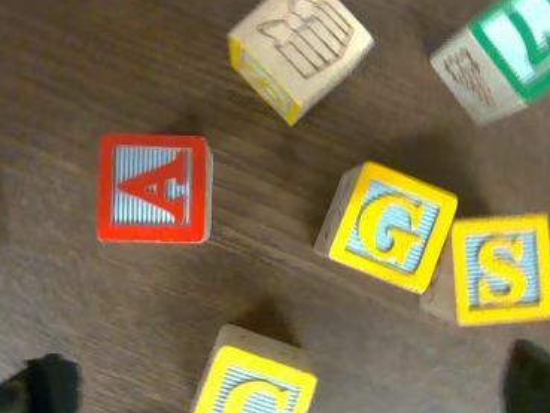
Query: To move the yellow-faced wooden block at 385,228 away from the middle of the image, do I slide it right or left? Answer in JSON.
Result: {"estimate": "right"}
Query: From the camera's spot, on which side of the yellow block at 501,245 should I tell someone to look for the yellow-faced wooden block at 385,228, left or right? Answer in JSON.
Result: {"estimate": "left"}
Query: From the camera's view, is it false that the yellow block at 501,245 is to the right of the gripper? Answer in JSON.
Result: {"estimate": "no"}
